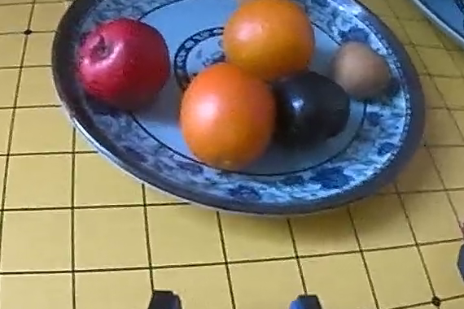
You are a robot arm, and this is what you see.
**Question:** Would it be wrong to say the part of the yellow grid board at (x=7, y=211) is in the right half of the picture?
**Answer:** yes

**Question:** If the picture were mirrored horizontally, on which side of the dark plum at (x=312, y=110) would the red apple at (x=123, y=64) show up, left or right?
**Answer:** right

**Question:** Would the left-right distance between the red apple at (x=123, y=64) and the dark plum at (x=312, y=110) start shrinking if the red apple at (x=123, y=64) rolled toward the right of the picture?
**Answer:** yes

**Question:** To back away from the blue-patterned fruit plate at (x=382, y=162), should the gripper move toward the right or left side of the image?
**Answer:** left

